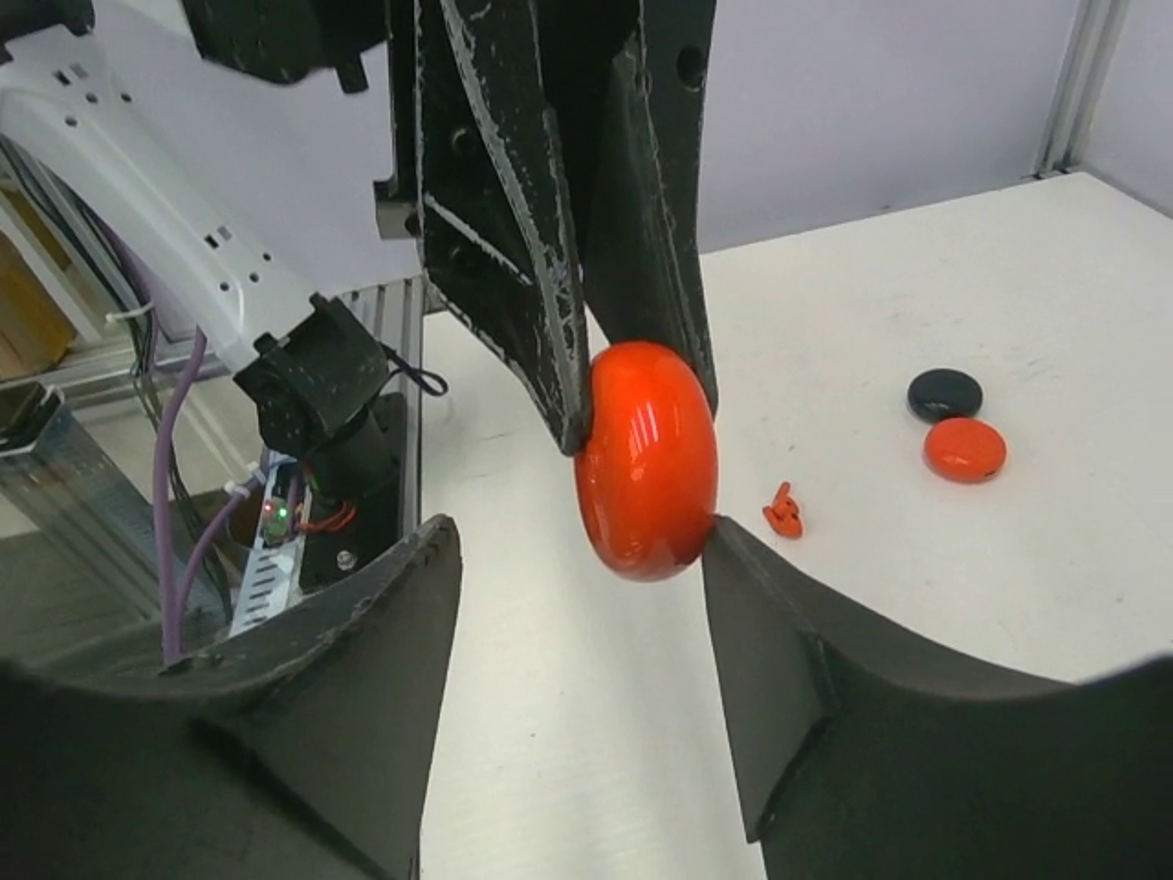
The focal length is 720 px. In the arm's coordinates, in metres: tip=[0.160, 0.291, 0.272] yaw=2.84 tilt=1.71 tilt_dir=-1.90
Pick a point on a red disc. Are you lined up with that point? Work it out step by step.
Red disc: at (646, 468)
Where the gripper would land, going straight down: (582, 529)
Error right in the picture ≈ 0.014 m
Error up in the picture ≈ -0.006 m, after correcting for the viewing angle (in raw pixels, the point is above the landing spot)
Picture right, in the arm's axes = (cos(yaw), sin(yaw)) = (cos(2.84), sin(2.84)) = (-0.955, 0.297)
Picture up, in the arm's axes = (-sin(yaw), cos(yaw)) = (-0.297, -0.955)
Move = error right * picture right + error up * picture up = 0.014 * (-0.955, 0.297) + (-0.006) * (-0.297, -0.955) = (-0.012, 0.010) m
Target = tip + move = (0.160, 0.291) + (-0.012, 0.010) = (0.148, 0.301) m
Length of the move = sqrt((-0.012)^2 + 0.010^2) = 0.016 m
Lined up (within 0.02 m)? 0.016 < 0.02, so yes
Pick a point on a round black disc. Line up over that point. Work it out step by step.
Round black disc: at (942, 395)
Where the gripper would land, going straight down: (582, 529)
Error right in the picture ≈ 0.218 m
Error up in the picture ≈ 0.295 m
Picture right, in the arm's axes = (cos(yaw), sin(yaw)) = (cos(2.84), sin(2.84)) = (-0.955, 0.297)
Picture up, in the arm's axes = (-sin(yaw), cos(yaw)) = (-0.297, -0.955)
Move = error right * picture right + error up * picture up = 0.218 * (-0.955, 0.297) + 0.295 * (-0.297, -0.955) = (-0.296, -0.217) m
Target = tip + move = (0.160, 0.291) + (-0.296, -0.217) = (-0.136, 0.074) m
Length of the move = sqrt((-0.296)^2 + (-0.217)^2) = 0.367 m
Lined up to begin with (within 0.02 m)? 0.367 >= 0.02, so no
